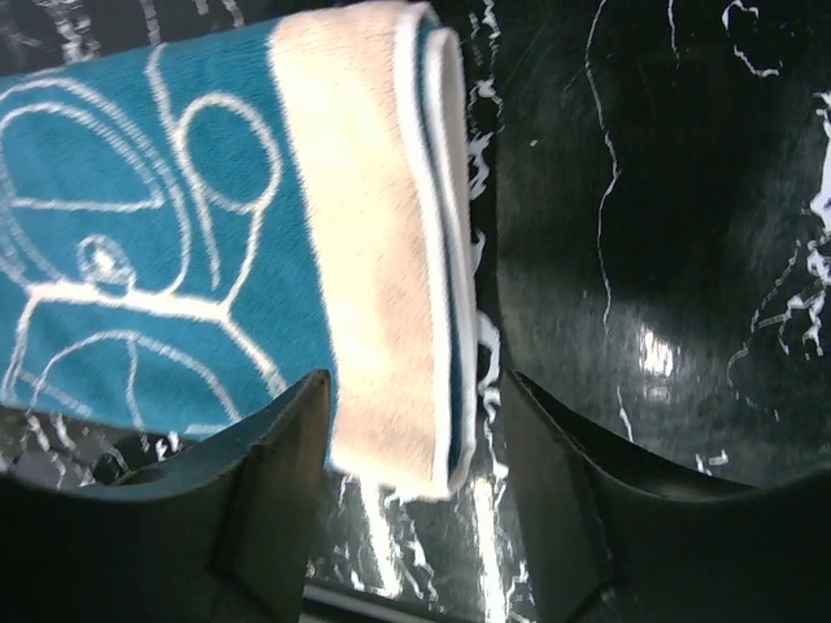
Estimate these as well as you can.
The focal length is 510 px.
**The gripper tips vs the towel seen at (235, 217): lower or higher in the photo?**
Lower

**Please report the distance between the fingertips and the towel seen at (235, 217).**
Approximately 108 millimeters

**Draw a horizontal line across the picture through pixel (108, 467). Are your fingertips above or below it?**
Above

